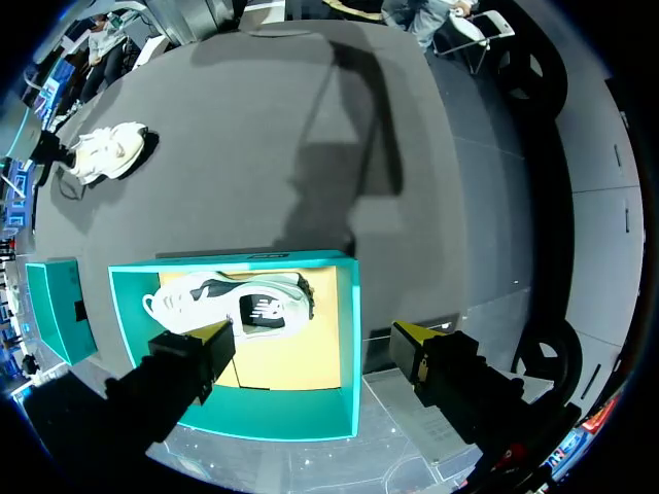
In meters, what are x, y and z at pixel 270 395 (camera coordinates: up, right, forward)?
(-0.298, -0.103, 0.352)

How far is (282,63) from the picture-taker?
0.348 metres

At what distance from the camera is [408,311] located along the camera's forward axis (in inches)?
15.32

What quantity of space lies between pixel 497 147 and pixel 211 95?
176.6cm

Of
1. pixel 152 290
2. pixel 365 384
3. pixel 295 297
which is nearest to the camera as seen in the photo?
pixel 295 297

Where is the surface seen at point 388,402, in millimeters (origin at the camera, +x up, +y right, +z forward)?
(-239, 101, 258)

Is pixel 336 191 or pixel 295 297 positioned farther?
pixel 336 191

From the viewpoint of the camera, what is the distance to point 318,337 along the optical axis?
37.5cm

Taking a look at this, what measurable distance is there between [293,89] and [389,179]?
0.267 metres

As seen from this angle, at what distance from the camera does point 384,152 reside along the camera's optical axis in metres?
0.373

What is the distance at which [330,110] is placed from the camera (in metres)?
0.362

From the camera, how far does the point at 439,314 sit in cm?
39.5

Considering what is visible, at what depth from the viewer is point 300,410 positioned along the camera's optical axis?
31.5cm

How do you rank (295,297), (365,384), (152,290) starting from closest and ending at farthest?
1. (295,297)
2. (152,290)
3. (365,384)

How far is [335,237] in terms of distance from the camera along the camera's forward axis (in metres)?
0.374

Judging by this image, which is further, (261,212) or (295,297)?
(261,212)

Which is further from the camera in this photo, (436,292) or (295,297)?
(436,292)

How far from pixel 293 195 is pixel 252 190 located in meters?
0.074

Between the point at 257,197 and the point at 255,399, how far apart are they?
389mm

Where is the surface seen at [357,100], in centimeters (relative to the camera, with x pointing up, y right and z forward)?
(29.4, 7.2, 36.4)

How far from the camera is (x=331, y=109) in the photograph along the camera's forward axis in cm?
36.2

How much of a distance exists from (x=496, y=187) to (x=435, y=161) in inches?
42.09

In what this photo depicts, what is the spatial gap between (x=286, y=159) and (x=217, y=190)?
0.454 feet
